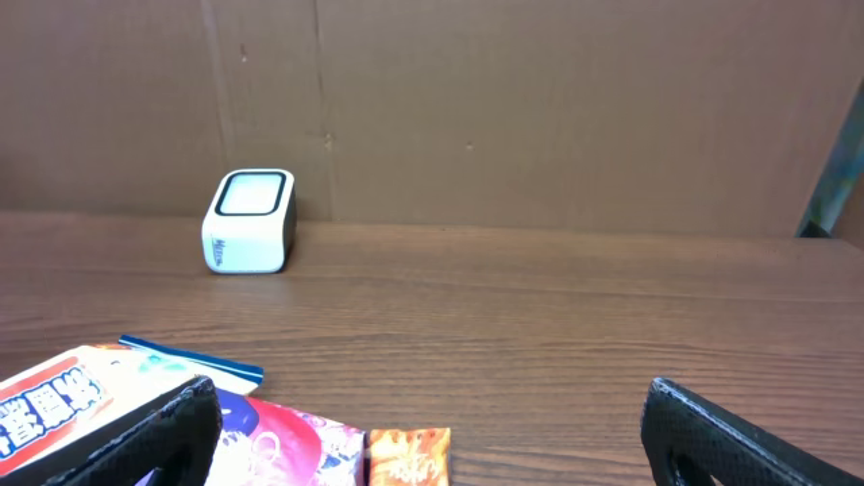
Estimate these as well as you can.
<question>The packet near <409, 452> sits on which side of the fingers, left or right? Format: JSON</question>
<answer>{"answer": "left"}</answer>
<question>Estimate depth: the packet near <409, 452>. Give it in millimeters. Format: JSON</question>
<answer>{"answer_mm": 262}</answer>
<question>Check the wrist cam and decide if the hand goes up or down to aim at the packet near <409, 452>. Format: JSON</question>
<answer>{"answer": "down"}</answer>
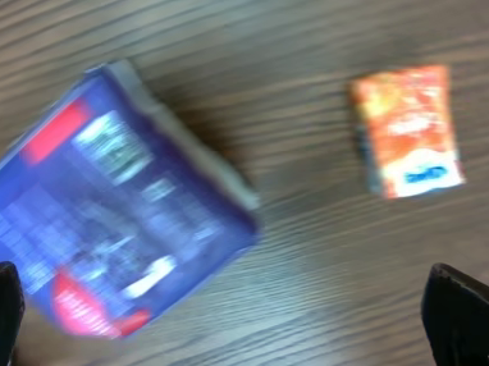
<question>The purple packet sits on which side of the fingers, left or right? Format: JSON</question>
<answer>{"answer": "left"}</answer>
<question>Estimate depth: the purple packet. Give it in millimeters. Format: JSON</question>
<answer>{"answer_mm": 192}</answer>
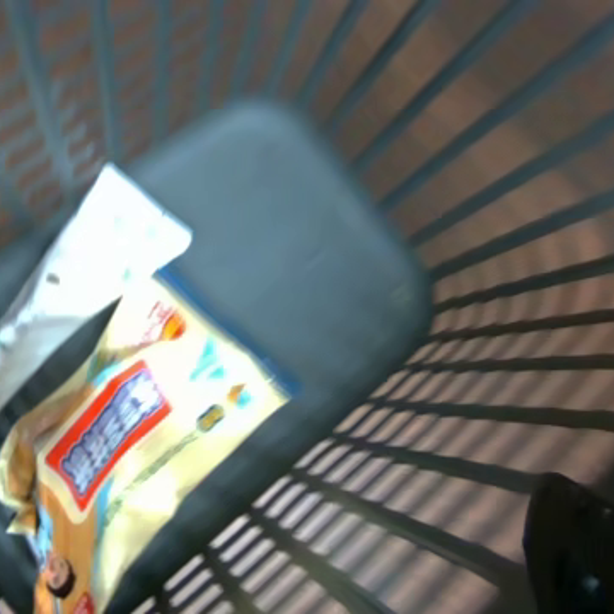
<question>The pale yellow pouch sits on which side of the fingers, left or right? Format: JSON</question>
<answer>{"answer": "left"}</answer>
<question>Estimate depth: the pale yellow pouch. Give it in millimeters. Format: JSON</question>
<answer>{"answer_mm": 341}</answer>
